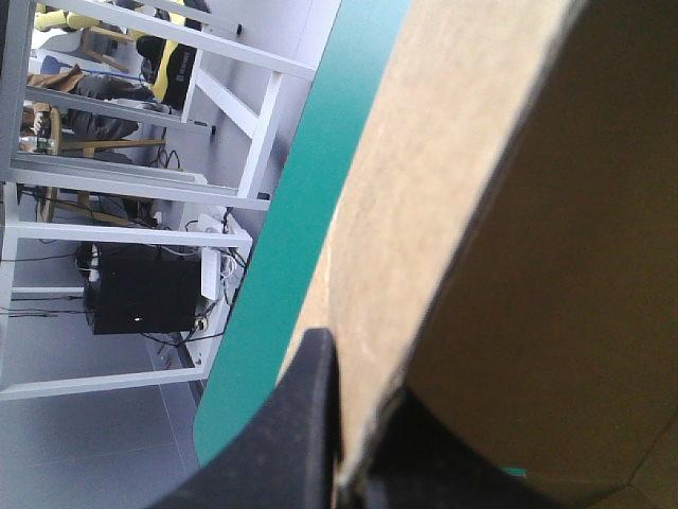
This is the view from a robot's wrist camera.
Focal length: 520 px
What's the depth of the point at <146, 259> in this frame, in meters? Round it. Just the number.
Answer:
2.2
Compared with the point at <290, 57>, is the point at <159, 485> closer to the camera? (Y/N)
Answer:
N
Of the two, the point at <59, 487> and the point at <468, 452>, which is closest to the camera?
Answer:
point at <468, 452>
